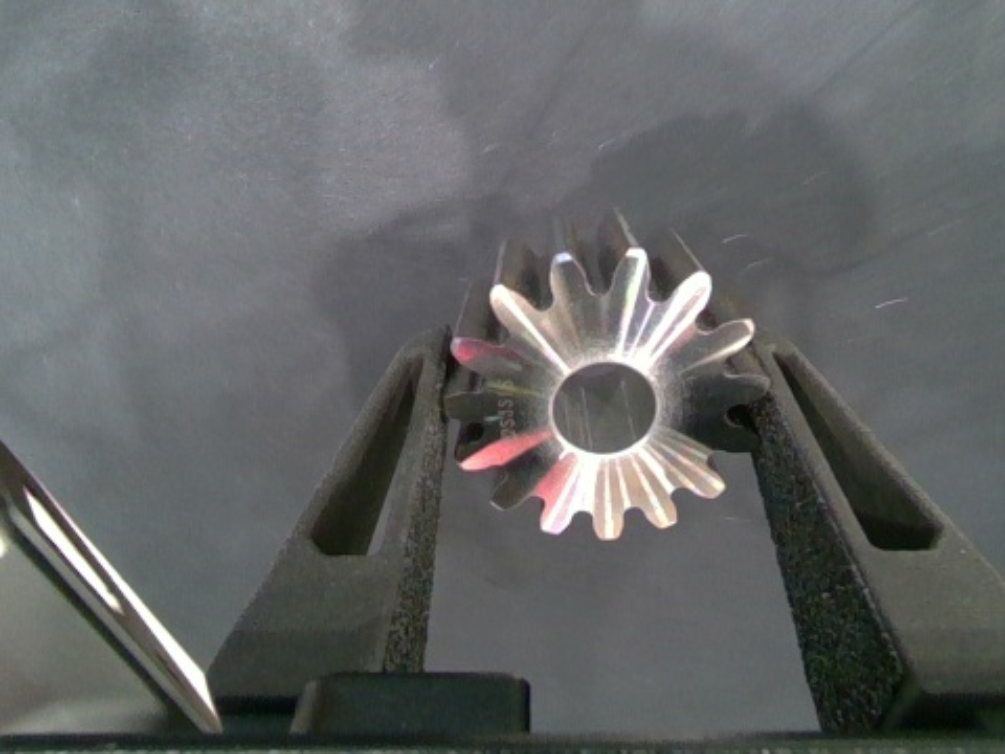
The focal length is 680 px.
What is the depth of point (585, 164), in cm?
15.7
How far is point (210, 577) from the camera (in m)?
0.227
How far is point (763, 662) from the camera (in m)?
0.240
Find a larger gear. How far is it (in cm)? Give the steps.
Pixel: (572, 373)
Endpoints: (454, 416), (745, 346)
Span in pixels = sqrt((745 - 454)**2 + (416 - 346)**2) = 299 px
Physical span ~ 4.5 cm
Distance from the camera = focal length * physical span / span in pixels = 680 * 4.5 / 299 = 10.2 cm
